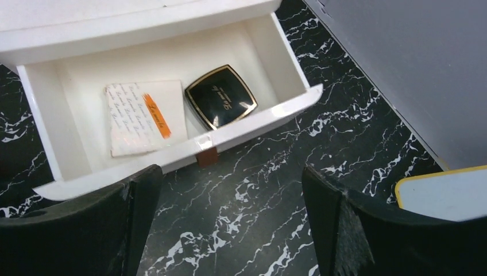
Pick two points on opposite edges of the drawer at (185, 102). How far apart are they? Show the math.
Real size ≈ 24.1 cm
Endpoints: (39, 133), (305, 78)
Size in the image = √((305 − 39)² + (133 − 78)²) = 272 px
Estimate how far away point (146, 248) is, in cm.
39.2
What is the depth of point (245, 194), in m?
0.44
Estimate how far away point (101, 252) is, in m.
0.08
